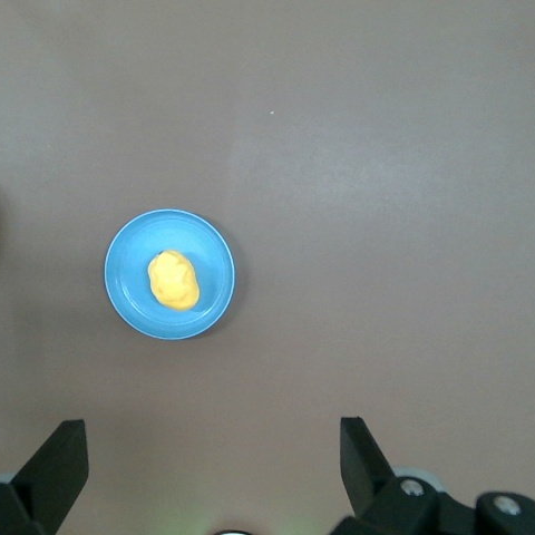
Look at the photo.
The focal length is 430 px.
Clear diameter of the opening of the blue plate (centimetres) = 18.3cm
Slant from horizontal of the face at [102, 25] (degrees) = 0 degrees
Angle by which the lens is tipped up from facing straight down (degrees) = 7 degrees
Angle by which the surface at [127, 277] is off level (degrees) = 13 degrees
